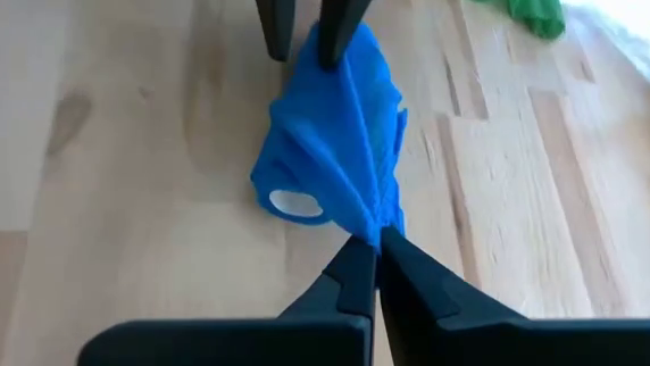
Prompt: How much further from the lens than the spot at pixel (389, 314) is the blue gauze bandage roll at (331, 132)? (in centimetres) Use a full sentence.
Response: Taking the spot at pixel (389, 314) as the reference, the blue gauze bandage roll at (331, 132) is farther away by 4.4cm.

Prompt: Please compare the spot at pixel (143, 186) and the spot at pixel (497, 132) and say which is nearer to the camera. Use a full sentence.
Response: For the spot at pixel (143, 186) versus the spot at pixel (497, 132), closer to the camera is the spot at pixel (143, 186).

Prompt: What's the depth of the spot at pixel (386, 272) in this frame? (in centimetres) Use a full sentence.
Response: The camera's distance to the spot at pixel (386, 272) comes out to 8.6cm.

Prompt: Would you say the spot at pixel (424, 190) sits under 13cm away from the camera?
Response: No.

Prompt: Find the depth of the spot at pixel (647, 136). (in centimetres) Use a full sentence.
Response: The image puts the spot at pixel (647, 136) at a depth of 28.4cm.

Prompt: camera to the spot at pixel (415, 194) distance pls
(in centimetres) Use a full sentence.
Response: The distance between the lens and the spot at pixel (415, 194) is 18.5cm.

Prompt: Between the blue gauze bandage roll at (331, 132) and the spot at pixel (389, 314), how far is it? (in centimetres) Use a full sentence.
Response: The straight-line distance between the spot at pixel (389, 314) and the blue gauze bandage roll at (331, 132) is 6.7cm.

Prompt: What's the straight distance from the spot at pixel (497, 132) over to the spot at pixel (386, 272)? (in centimetres) Use a full sentence.
Response: distance from the spot at pixel (497, 132) to the spot at pixel (386, 272) is roughly 17.3cm

